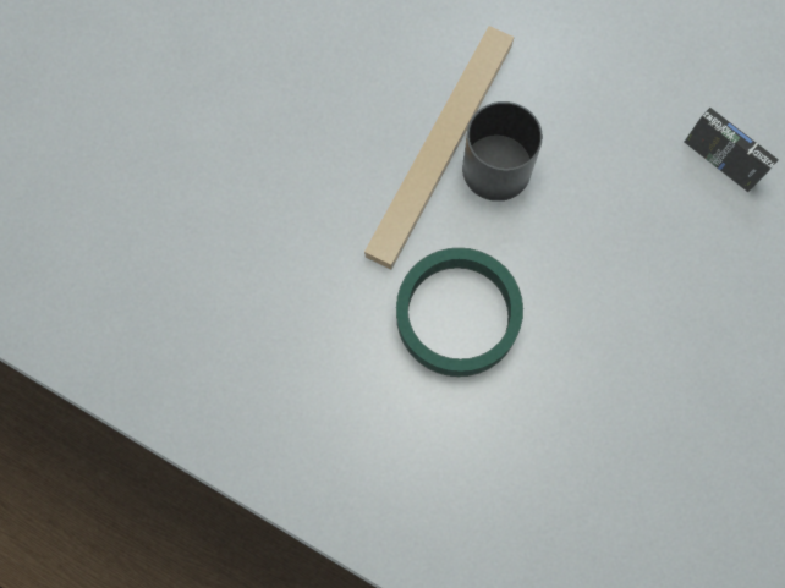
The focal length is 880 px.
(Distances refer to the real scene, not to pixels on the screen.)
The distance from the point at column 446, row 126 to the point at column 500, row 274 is 5.2 inches.
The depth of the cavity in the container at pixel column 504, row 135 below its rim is 2.1 inches.
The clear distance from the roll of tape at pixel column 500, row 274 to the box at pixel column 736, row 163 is 7.4 inches.
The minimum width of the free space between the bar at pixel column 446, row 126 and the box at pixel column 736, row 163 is 6.3 inches.
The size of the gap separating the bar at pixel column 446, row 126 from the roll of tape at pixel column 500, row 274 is 0.6 inches.
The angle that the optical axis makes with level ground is 74 degrees.
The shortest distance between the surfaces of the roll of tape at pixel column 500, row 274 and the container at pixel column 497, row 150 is 2.0 inches.
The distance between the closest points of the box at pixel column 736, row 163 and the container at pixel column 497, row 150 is 5.0 inches.
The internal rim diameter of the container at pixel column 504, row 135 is 2.1 inches.
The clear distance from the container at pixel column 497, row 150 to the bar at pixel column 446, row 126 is 0.3 inches.
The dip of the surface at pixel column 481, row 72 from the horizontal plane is 0 degrees.
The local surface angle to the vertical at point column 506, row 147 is 90 degrees.
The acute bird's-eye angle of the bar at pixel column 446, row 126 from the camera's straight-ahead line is 31 degrees.
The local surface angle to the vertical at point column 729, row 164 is 0 degrees.
